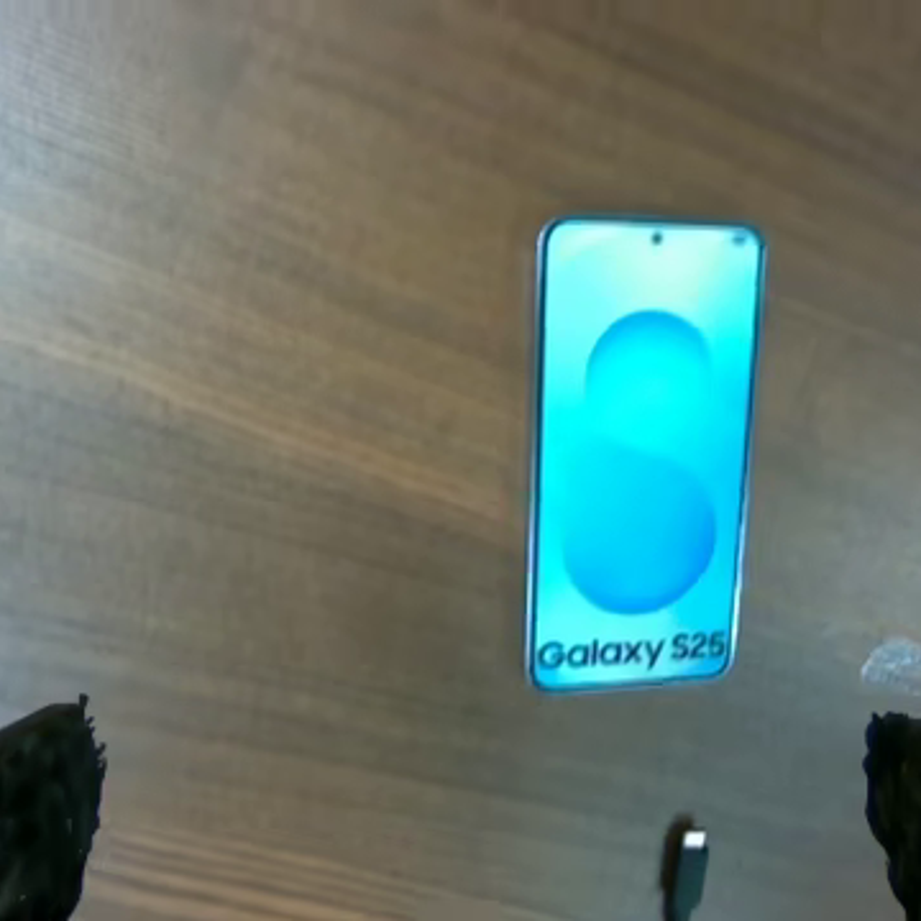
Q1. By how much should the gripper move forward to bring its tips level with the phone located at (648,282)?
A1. 171 millimetres

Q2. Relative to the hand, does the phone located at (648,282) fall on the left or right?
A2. Right

